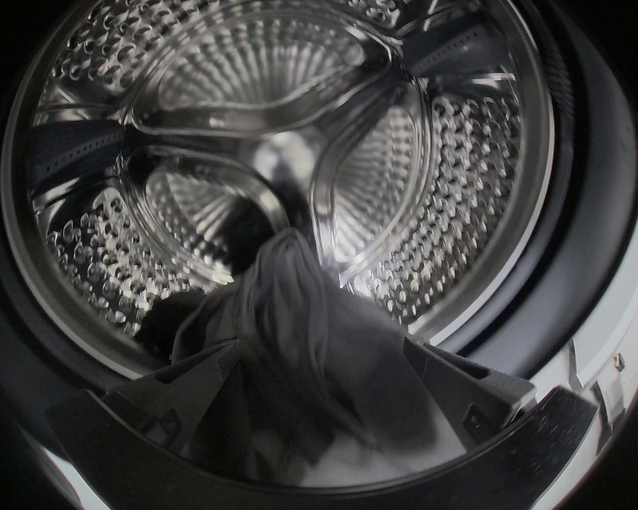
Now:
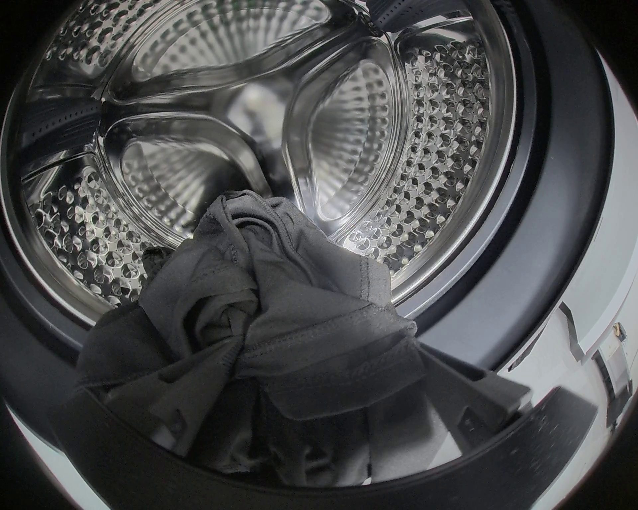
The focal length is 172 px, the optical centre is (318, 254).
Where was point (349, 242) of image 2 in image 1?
[362, 283]
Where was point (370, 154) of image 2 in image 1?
[389, 196]
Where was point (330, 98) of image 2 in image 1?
[357, 145]
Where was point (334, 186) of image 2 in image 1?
[352, 227]
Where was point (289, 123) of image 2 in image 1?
[316, 170]
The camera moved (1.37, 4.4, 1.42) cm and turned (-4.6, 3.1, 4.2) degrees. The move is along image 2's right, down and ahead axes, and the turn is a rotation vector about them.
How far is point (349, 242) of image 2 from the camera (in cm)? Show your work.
Same point in image 1: (362, 283)
Lens distortion: small
With the camera's turn undone = (362, 283) rotated by (4.6, -3.1, -4.2) degrees = (353, 266)
Shift in y = 266 − 242 = 24 px
Pixels from centre = 266 − 254 = 12 px
Depth = (focal length × move down − pixels from centre × move ahead) ÷ shift = (172 × 4.4 − 12 × 1.42) ÷ 24 = (756.8 − 17.04) ÷ 24 = 739.76 ÷ 24 = 30.8 cm
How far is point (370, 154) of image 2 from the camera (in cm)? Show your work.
Same point in image 1: (389, 196)
Lens distortion: too large to triangulate
Estimated depth ≈ 29.4 cm
